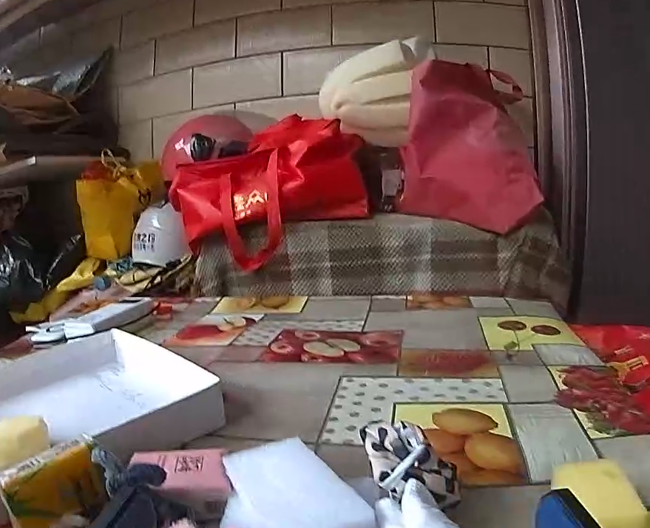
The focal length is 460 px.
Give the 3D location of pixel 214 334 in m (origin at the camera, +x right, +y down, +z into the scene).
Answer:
(-0.154, 0.094, 0.615)

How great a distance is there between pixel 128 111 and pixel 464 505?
4.698ft

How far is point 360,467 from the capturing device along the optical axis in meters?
0.296

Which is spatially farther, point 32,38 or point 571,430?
point 32,38

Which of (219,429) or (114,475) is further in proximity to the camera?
(219,429)

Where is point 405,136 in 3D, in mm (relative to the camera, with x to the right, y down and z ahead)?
(165, -274, 935)

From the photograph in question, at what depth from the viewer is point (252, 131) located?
1104 millimetres

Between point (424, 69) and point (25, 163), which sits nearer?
point (424, 69)

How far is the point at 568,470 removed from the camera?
0.725ft

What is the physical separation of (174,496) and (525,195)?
0.702 meters

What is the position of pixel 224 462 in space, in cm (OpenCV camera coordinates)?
(-6.1, 11.5, 24.7)

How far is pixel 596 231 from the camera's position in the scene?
0.724m

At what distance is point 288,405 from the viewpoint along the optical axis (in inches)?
15.60

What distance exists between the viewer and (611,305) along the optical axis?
730 mm

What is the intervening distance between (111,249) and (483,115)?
0.927 m

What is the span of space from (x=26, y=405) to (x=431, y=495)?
1.397ft

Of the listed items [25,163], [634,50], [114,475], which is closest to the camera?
[114,475]

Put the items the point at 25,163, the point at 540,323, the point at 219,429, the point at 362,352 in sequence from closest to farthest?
the point at 219,429 → the point at 362,352 → the point at 540,323 → the point at 25,163

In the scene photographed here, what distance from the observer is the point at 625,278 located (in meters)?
0.718

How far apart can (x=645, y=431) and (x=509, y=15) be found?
113.8 centimetres

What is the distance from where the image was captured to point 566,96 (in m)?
0.785

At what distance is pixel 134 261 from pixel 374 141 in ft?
2.122

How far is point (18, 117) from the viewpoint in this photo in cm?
92.9
